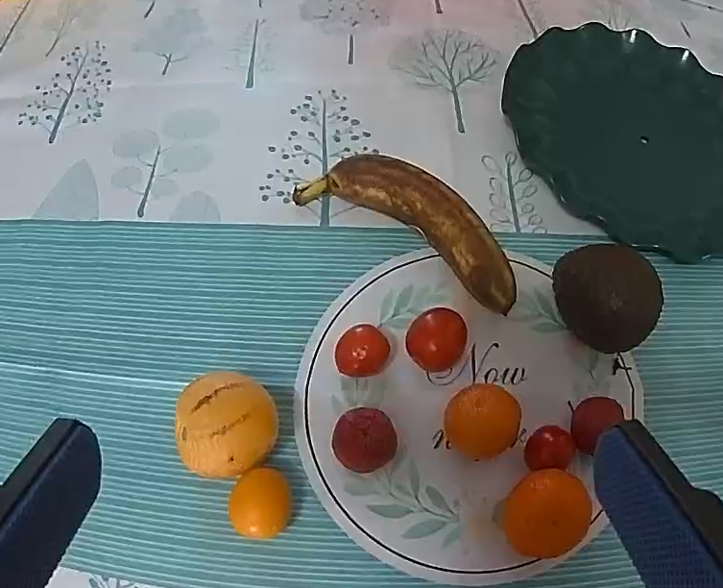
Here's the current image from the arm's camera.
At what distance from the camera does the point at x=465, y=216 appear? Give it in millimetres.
~348 mm

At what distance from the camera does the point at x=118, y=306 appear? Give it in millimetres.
~353 mm

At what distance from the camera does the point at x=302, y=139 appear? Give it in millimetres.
~420 mm

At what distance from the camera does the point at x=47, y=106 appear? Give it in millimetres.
~440 mm

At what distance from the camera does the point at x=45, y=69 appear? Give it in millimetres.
~466 mm

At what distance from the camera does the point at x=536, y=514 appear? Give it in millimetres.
~267 mm

